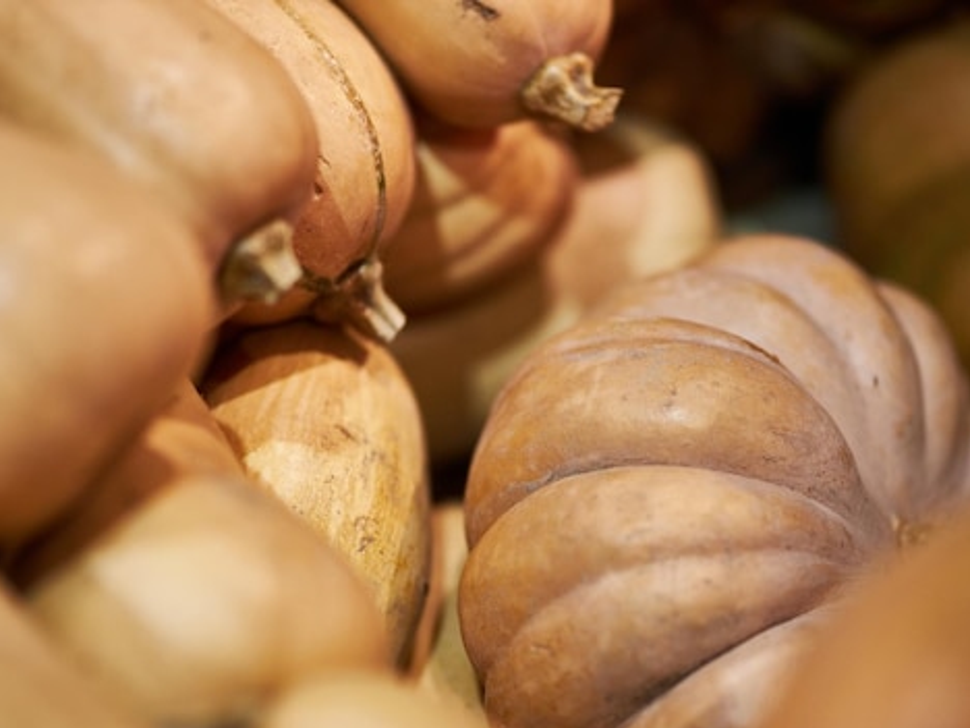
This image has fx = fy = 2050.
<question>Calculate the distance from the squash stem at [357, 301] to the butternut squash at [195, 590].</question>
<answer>0.247 metres</answer>
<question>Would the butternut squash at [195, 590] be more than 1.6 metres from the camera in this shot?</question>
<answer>nope</answer>
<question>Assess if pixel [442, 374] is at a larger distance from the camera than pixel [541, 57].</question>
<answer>yep</answer>
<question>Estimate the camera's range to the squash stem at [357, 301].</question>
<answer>0.866 metres</answer>
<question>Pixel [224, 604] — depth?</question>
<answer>0.644 metres</answer>
